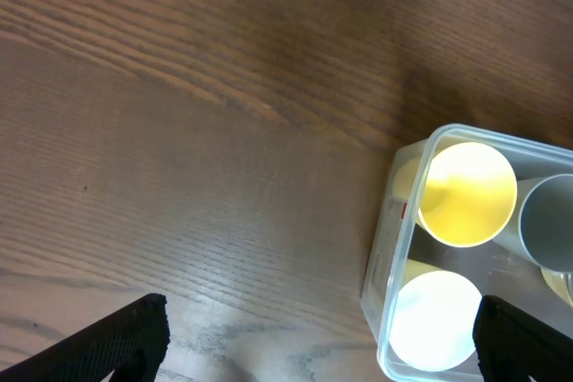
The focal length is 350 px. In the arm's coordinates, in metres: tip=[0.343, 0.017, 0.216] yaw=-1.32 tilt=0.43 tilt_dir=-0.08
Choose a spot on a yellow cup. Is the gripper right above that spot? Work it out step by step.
Yellow cup: pixel (468, 200)
Spot straight below the gripper: (279, 215)
Gap right in the image ≈ 0.159 m
Gap up in the image ≈ 0.018 m
Image right, in the arm's axes = (cos(yaw), sin(yaw)) = (cos(-1.32), sin(-1.32)) = (0.248, -0.969)
Image up, in the arm's axes = (-sin(yaw), cos(yaw)) = (0.969, 0.248)
Move = gap right · image right + gap up · image up = 0.159 · (0.248, -0.969) + 0.018 · (0.969, 0.248) = (0.057, -0.150) m
Goal = tip + move = (0.343, 0.017) + (0.057, -0.150) = (0.400, -0.133) m
Length of the move = √(0.057² + (-0.150)²) = 0.160 m
Lined up (within 0.02 m)? 0.160 ≥ 0.02, so no
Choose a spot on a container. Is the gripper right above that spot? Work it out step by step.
Container: pixel (503, 275)
Spot straight below the gripper: (279, 215)
Gap right in the image ≈ 0.230 m
Gap up in the image ≈ -0.063 m
Image right, in the arm's axes = (cos(yaw), sin(yaw)) = (cos(-1.32), sin(-1.32)) = (0.248, -0.969)
Image up, in the arm's axes = (-sin(yaw), cos(yaw)) = (0.969, 0.248)
Move = gap right · image right + gap up · image up = 0.230 · (0.248, -0.969) + (-0.063) · (0.969, 0.248) = (-0.004, -0.238) m
Goal = tip + move = (0.343, 0.017) + (-0.004, -0.238) = (0.339, -0.221) m
Length of the move = √((-0.004)² + (-0.238)²) = 0.238 m
Lined up (within 0.02 m)? 0.238 ≥ 0.02, so no
